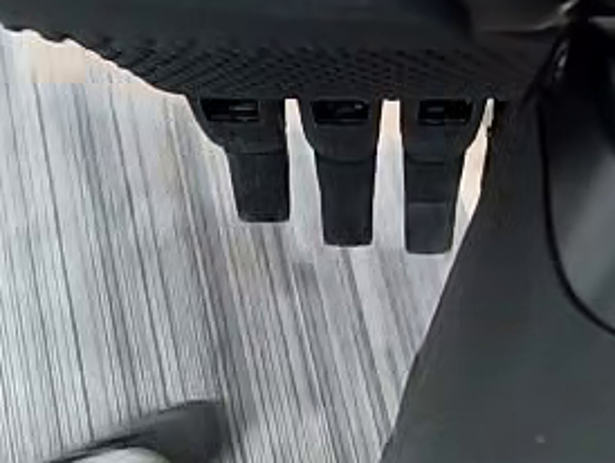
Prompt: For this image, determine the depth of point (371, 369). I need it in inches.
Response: 25.2 in

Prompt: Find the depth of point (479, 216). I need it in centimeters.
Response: 6.5 cm

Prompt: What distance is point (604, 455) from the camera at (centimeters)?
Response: 6.0 cm

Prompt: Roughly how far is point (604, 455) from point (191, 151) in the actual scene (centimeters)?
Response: 62.2 cm

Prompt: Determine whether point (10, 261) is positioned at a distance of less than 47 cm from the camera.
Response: Nope

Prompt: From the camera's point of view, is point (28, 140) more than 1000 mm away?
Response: Nope

